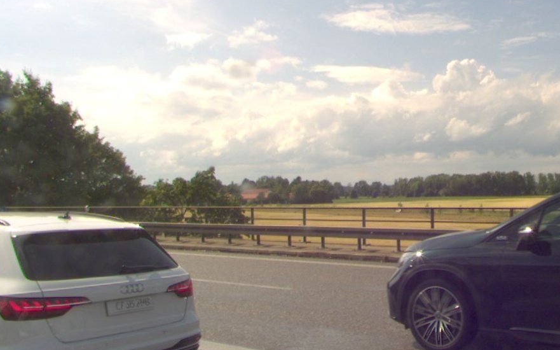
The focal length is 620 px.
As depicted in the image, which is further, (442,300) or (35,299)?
(442,300)

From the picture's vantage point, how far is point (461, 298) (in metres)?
5.77

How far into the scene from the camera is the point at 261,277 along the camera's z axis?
1248 centimetres

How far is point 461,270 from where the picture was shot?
575 cm

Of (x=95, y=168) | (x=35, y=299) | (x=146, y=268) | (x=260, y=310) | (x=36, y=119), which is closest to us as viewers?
(x=35, y=299)

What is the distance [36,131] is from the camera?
126 feet

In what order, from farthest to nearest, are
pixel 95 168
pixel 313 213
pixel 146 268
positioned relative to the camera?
pixel 95 168 > pixel 313 213 > pixel 146 268

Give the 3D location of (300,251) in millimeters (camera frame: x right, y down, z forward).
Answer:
(648, 2096, 18056)

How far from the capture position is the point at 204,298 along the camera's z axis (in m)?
5.57

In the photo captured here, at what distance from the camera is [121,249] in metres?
6.04

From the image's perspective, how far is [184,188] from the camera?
38730 mm

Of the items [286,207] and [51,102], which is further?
[51,102]

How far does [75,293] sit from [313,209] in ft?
50.7

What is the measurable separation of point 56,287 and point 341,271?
9344 mm

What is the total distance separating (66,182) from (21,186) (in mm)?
2513

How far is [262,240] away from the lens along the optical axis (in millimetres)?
21462

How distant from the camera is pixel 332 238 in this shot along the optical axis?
63.2ft

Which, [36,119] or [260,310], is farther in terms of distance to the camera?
[36,119]

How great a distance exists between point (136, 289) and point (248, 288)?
20.6ft

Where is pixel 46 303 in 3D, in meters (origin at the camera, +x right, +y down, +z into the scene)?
(-1.53, 0.83, 4.51)

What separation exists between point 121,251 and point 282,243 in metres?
14.3

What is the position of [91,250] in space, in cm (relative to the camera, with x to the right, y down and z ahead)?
(-154, 61, 557)

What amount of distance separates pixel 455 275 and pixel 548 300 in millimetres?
1128
